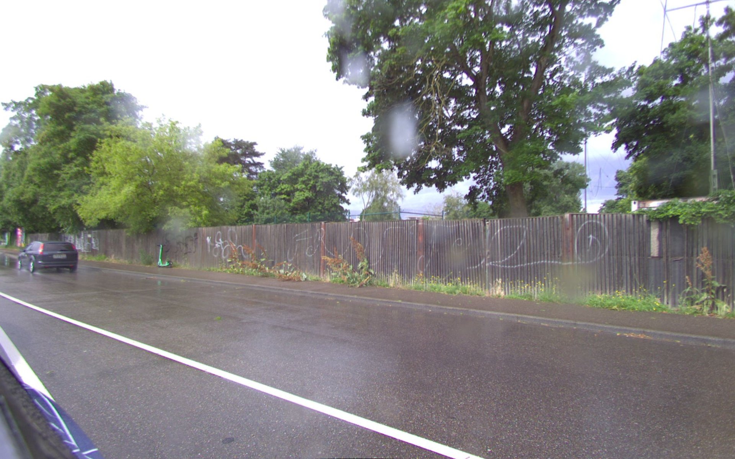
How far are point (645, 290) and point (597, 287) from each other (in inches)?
35.4

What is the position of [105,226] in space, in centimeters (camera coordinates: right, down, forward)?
(-2123, -15, 3162)

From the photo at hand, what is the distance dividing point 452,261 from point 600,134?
10983 millimetres

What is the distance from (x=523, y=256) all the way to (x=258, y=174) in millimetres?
73047

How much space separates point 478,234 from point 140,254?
2058 centimetres

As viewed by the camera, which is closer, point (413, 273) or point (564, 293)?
point (564, 293)

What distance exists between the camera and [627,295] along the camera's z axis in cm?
831

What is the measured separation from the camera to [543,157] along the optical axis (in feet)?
52.3

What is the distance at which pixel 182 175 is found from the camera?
21421 millimetres

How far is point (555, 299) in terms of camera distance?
29.3 ft

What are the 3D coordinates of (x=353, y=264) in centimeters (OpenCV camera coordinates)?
(-27, 121, 1296)

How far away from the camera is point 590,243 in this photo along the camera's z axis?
29.2 feet

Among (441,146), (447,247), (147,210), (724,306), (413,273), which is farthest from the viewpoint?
(147,210)

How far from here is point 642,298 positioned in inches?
326

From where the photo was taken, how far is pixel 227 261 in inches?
677

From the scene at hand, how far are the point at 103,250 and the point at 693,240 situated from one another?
100 ft

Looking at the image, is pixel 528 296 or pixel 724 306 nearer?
pixel 724 306

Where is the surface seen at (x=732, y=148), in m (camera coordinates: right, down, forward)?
(19.05, -3.98, 19.66)

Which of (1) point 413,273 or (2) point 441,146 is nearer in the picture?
(1) point 413,273

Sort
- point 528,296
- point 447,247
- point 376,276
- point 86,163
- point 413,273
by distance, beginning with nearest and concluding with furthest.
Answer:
1. point 528,296
2. point 447,247
3. point 413,273
4. point 376,276
5. point 86,163

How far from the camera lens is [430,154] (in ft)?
61.1

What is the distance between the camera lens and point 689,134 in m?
21.9

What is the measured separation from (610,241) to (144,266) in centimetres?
2151
